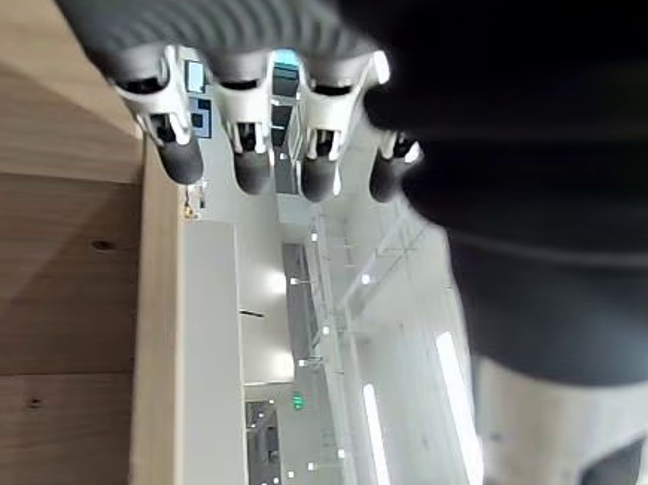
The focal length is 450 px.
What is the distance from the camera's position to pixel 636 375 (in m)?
0.063

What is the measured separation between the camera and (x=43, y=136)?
17.0 centimetres

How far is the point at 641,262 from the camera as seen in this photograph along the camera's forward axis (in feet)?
0.181

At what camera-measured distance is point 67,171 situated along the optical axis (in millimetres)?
185

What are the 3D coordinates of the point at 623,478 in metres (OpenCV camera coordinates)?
(0.053, 0.042, 0.077)

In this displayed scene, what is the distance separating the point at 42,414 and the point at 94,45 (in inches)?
17.83

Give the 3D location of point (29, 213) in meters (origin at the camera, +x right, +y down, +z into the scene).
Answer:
(-0.133, -0.013, 0.201)

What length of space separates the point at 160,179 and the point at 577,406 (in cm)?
16.9

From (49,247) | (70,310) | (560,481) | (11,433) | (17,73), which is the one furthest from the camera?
(11,433)

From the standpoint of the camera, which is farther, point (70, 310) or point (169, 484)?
point (70, 310)

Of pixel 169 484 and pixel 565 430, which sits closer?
pixel 565 430

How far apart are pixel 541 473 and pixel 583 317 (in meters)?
0.036

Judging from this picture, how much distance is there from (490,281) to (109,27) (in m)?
0.069

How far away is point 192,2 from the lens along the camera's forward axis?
66 millimetres

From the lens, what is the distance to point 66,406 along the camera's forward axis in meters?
0.418

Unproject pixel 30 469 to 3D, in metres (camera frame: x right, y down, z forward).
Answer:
(-0.274, 0.211, 0.389)

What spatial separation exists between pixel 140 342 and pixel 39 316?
18.9cm

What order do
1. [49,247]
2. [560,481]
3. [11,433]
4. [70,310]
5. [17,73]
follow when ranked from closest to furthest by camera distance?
[560,481] < [17,73] < [49,247] < [70,310] < [11,433]

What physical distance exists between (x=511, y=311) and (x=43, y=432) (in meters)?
0.483

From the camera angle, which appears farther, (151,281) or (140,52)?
(151,281)

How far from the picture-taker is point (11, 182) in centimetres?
18.5

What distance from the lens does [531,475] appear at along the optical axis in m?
0.078

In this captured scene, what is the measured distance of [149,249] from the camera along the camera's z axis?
168 mm
